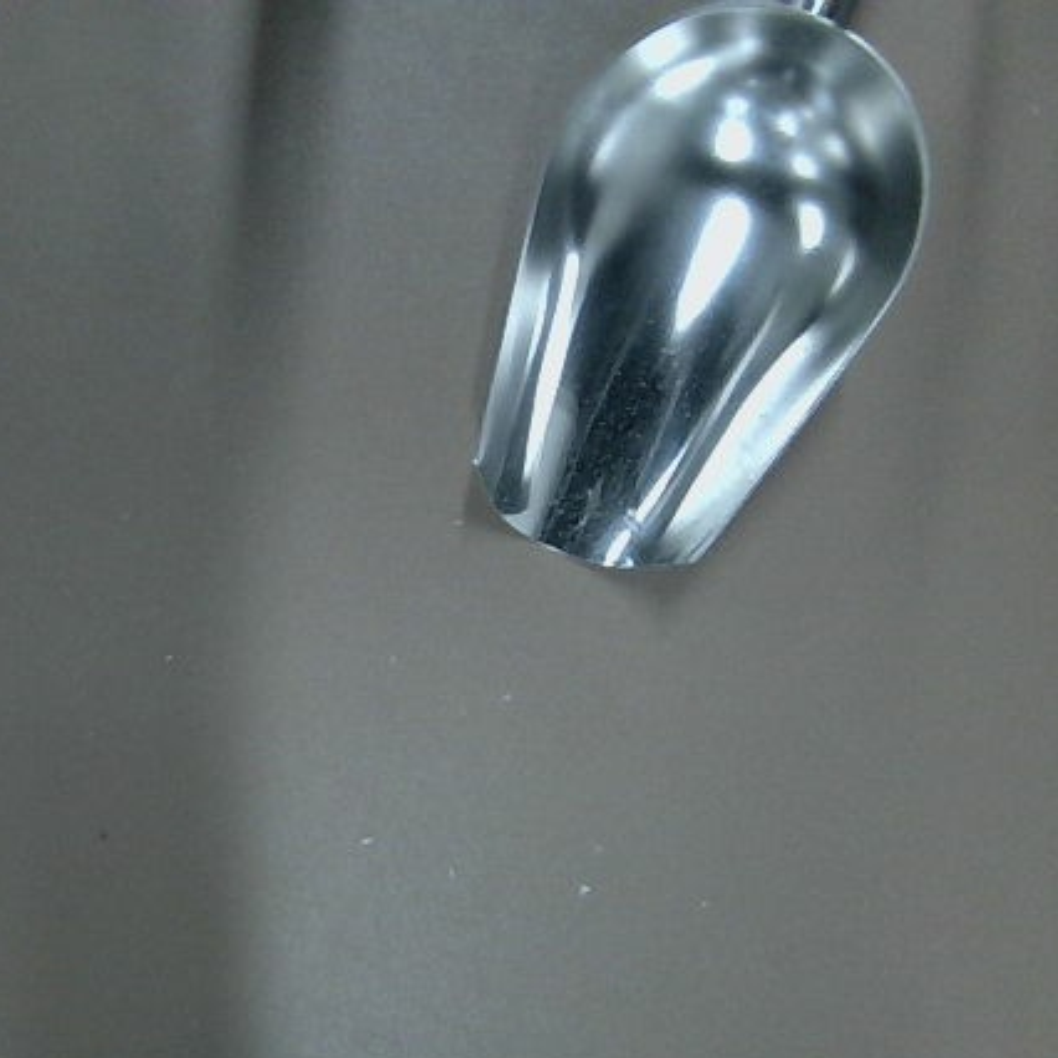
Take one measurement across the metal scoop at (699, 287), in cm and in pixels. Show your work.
Physical size: about 9.8 cm
Edges: (539, 186), (839, 377)
Size in the image = sqrt((839 - 539)^2 + (377 - 186)^2) = 356 px
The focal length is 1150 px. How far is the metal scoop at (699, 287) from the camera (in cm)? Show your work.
Distance = focal length * physical size / size in the image = 1150 * 9.8 / 356 = 31.7 cm
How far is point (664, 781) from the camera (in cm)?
34.7
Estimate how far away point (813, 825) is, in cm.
34.8
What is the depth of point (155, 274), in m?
0.334
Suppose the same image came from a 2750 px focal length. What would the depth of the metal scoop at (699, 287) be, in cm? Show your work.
Distance = focal length * physical size / size in the image = 2750 * 9.8 / 356 = 75.7 cm
